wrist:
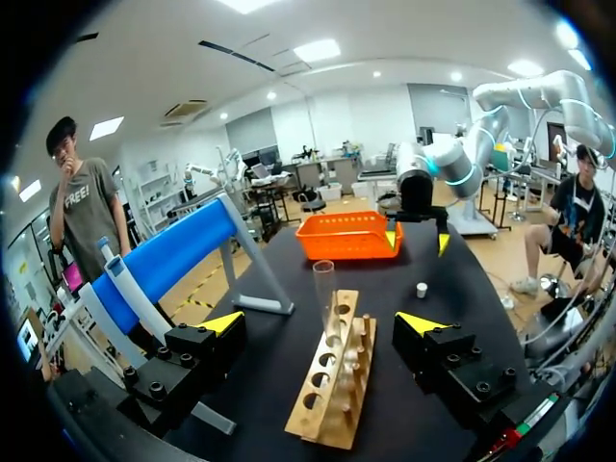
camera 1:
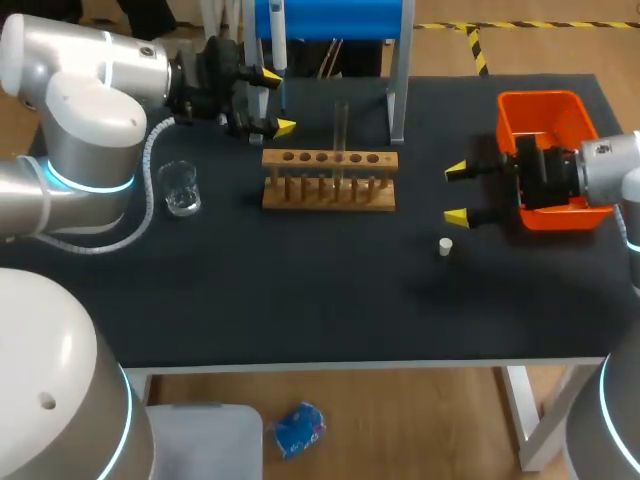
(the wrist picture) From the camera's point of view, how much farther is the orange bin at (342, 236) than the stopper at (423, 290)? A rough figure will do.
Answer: 0.15 metres
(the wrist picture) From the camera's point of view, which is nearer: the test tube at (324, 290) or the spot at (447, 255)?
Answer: the test tube at (324, 290)
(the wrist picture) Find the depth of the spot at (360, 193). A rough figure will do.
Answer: 3.60 metres
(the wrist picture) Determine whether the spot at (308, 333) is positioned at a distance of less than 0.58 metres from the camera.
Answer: yes
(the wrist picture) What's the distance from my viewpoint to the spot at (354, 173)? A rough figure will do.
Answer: 3.66 metres
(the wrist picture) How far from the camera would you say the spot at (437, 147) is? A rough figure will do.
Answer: 0.42 metres
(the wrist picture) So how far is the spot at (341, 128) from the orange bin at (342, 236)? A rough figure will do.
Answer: 4.91 metres
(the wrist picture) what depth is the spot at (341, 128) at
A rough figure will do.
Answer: 4.53 metres
